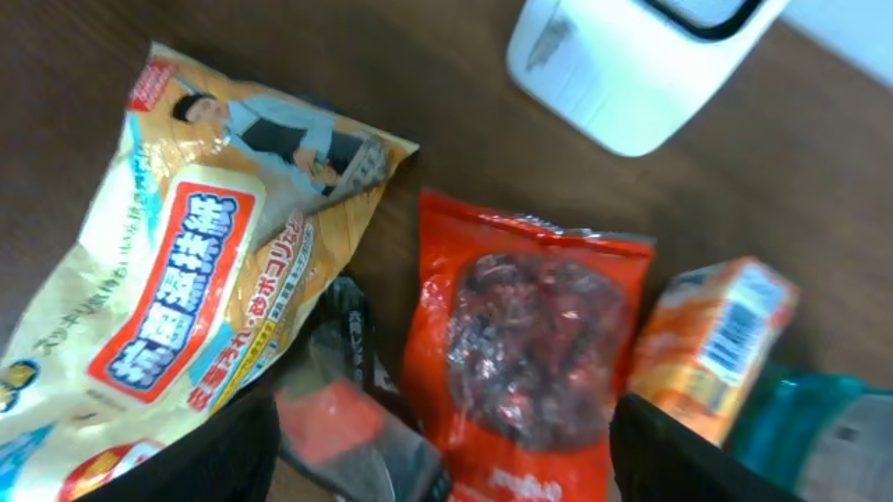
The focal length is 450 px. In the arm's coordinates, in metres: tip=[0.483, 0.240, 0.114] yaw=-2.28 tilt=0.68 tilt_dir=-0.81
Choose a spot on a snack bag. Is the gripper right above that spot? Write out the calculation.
Snack bag: pixel (512, 382)
Where the gripper would land: (425, 391)
Offset right in the image ≈ 0.034 m
Offset up in the image ≈ 0.003 m
Image right, in the arm's axes = (cos(yaw), sin(yaw)) = (cos(-2.28), sin(-2.28)) = (-0.651, -0.759)
Image up, in the arm's axes = (-sin(yaw), cos(yaw)) = (0.759, -0.651)
Move = offset right × image right + offset up × image up = 0.034 × (-0.651, -0.759) + 0.003 × (0.759, -0.651) = (-0.020, -0.028) m
Target = tip + move = (0.483, 0.240) + (-0.020, -0.028) = (0.463, 0.212) m
Length of the move = √((-0.020)² + (-0.028)²) = 0.034 m
Lined up (within 0.02 m)? 0.034 ≥ 0.02, so no
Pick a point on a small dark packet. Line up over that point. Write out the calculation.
Small dark packet: pixel (388, 474)
Where the gripper would land: (425, 391)
Offset right in the image ≈ -0.013 m
Offset up in the image ≈ -0.025 m
Image right, in the arm's axes = (cos(yaw), sin(yaw)) = (cos(-2.28), sin(-2.28)) = (-0.651, -0.759)
Image up, in the arm's axes = (-sin(yaw), cos(yaw)) = (0.759, -0.651)
Move = offset right × image right + offset up × image up = -0.013 × (-0.651, -0.759) + (-0.025) × (0.759, -0.651) = (-0.011, 0.026) m
Target = tip + move = (0.483, 0.240) + (-0.011, 0.026) = (0.472, 0.266) m
Length of the move = √((-0.011)² + 0.026²) = 0.028 m
Lined up to begin with (within 0.02 m)? 0.028 ≥ 0.02, so no
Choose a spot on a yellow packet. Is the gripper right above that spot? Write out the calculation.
Yellow packet: pixel (727, 304)
Where the gripper would land: (425, 391)
Offset right in the image ≈ 0.115 m
Offset up in the image ≈ 0.033 m
Image right, in the arm's axes = (cos(yaw), sin(yaw)) = (cos(-2.28), sin(-2.28)) = (-0.651, -0.759)
Image up, in the arm's axes = (-sin(yaw), cos(yaw)) = (0.759, -0.651)
Move = offset right × image right + offset up × image up = 0.115 × (-0.651, -0.759) + 0.033 × (0.759, -0.651) = (-0.050, -0.109) m
Target = tip + move = (0.483, 0.240) + (-0.050, -0.109) = (0.433, 0.131) m
Length of the move = √((-0.050)² + (-0.109)²) = 0.120 m
Lined up (within 0.02 m)? 0.120 ≥ 0.02, so no
